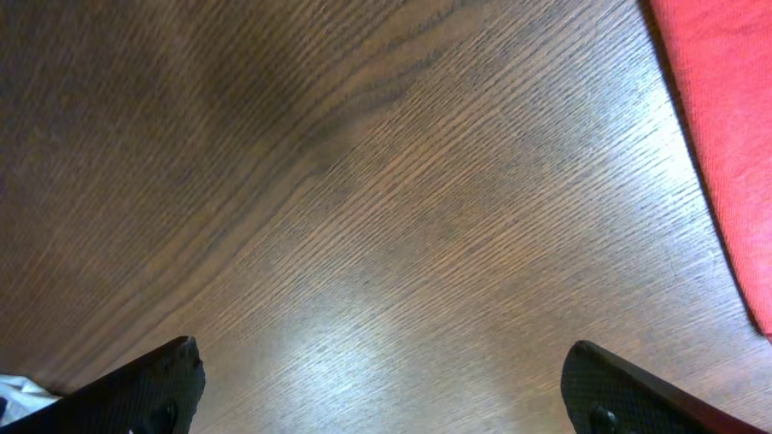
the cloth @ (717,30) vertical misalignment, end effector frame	7.3 centimetres up
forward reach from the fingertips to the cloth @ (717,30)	6.6 centimetres
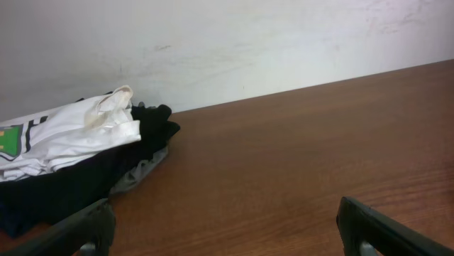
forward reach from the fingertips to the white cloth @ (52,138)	26.7 centimetres
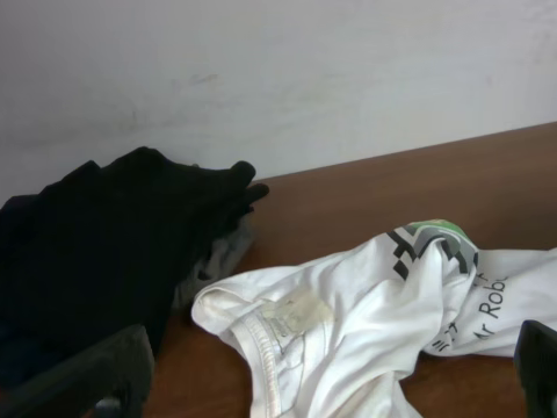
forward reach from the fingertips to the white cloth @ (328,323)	14.2 centimetres
